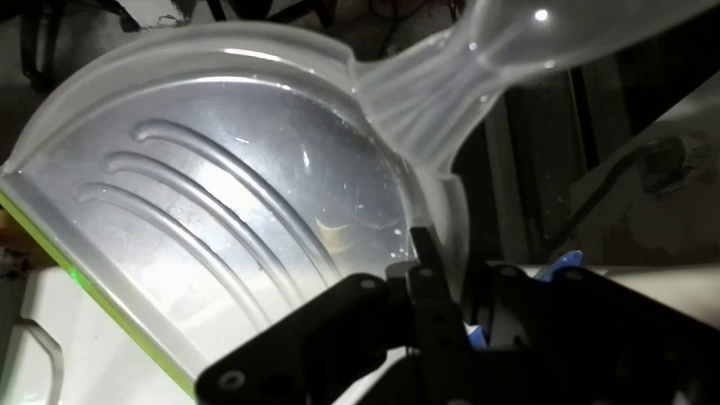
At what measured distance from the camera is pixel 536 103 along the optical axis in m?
1.068

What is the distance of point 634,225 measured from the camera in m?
0.755

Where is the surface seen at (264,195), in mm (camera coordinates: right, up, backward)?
(-48, 5, -200)

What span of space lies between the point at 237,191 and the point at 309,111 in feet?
0.176

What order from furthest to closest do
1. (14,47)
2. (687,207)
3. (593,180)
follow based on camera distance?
1. (14,47)
2. (593,180)
3. (687,207)

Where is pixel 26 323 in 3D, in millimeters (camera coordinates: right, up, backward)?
(-322, -114, -395)

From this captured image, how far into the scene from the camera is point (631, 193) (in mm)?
717

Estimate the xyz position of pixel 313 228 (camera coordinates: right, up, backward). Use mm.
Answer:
(-24, -11, -200)

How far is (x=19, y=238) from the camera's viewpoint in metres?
0.495

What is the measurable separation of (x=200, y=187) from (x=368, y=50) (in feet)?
4.056

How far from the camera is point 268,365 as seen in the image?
0.088 meters

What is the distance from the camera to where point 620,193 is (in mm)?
735

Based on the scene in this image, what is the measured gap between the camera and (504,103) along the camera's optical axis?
1.121 meters

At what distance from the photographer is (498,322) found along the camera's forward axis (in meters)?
0.108

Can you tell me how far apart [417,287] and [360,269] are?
0.274 ft

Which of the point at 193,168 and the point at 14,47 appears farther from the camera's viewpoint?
the point at 14,47

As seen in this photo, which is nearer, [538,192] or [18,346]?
[18,346]

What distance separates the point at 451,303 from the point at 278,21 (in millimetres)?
1331

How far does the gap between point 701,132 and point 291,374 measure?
0.736 metres

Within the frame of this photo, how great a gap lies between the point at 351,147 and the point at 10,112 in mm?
1683

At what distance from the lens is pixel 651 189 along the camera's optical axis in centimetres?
67.6

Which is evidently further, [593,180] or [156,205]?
[593,180]

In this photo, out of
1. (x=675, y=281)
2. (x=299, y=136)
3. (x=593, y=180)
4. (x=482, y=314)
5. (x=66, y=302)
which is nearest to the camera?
(x=482, y=314)
